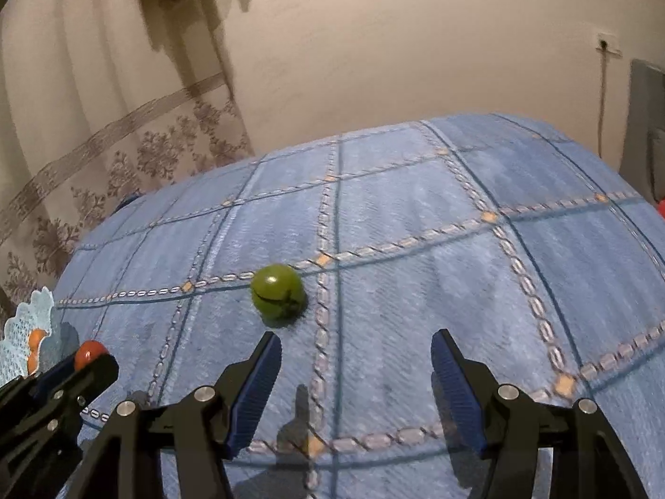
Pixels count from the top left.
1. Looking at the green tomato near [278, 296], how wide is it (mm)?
33 mm
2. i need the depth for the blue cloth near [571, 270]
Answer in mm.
147 mm
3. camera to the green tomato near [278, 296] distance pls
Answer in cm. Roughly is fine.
16 cm
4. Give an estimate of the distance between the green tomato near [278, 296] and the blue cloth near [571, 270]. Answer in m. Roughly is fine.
0.18 m
